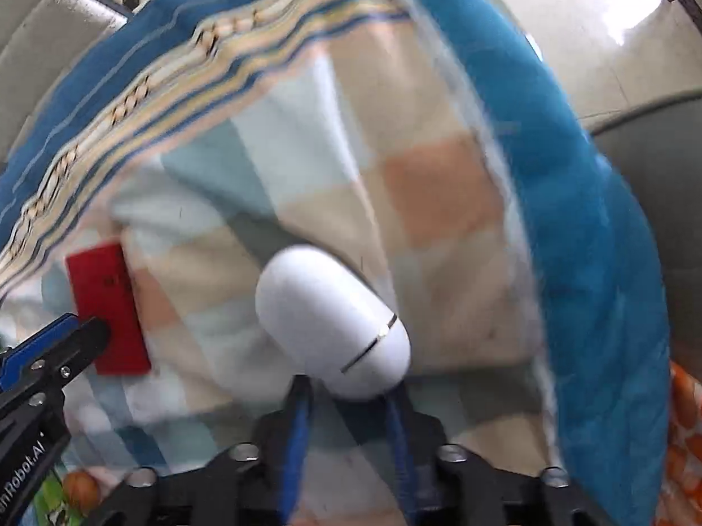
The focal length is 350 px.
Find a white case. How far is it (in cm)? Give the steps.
Position in the image: (333, 323)
Edges: (266, 265), (391, 389)
Span in pixels = √((391 − 266)² + (389 − 265)²) = 176 px
Real span ≈ 5.0 cm
Depth = focal length × real span ÷ span in pixels = 350 × 5.0 ÷ 176 = 9.9 cm
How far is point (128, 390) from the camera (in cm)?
14.0
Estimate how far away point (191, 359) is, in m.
0.125
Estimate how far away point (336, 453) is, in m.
0.123
